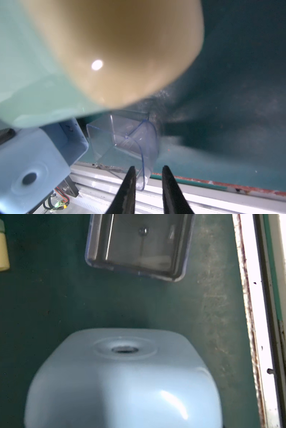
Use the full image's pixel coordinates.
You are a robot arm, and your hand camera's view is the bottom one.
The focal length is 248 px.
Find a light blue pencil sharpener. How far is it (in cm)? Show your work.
Position in the image: (122, 410)
Opposite edges: (24, 421), (222, 421)
Size in the image = 222 - 24 = 198 px
Real size: about 5.5 cm
Distance = focal length * real size / size in the image = 248 * 5.5 / 198 = 6.9 cm
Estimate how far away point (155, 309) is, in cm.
14.7
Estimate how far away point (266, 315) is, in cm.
15.4
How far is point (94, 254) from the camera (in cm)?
14.8
